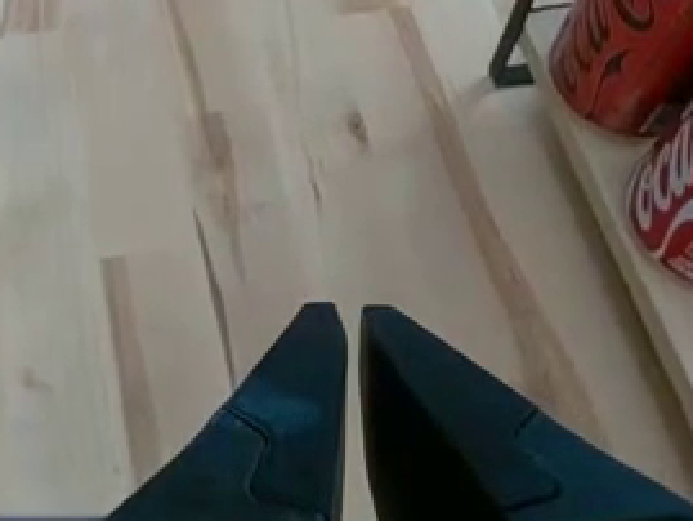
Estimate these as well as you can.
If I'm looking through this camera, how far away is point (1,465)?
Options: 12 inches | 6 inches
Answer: 12 inches
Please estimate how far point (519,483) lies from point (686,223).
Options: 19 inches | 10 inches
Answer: 10 inches
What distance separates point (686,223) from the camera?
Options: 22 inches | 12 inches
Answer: 12 inches
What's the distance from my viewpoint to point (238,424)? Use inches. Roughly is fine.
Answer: 3 inches
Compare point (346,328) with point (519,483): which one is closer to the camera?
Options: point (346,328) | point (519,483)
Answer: point (519,483)
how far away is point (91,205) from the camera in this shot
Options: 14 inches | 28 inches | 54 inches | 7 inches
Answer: 14 inches
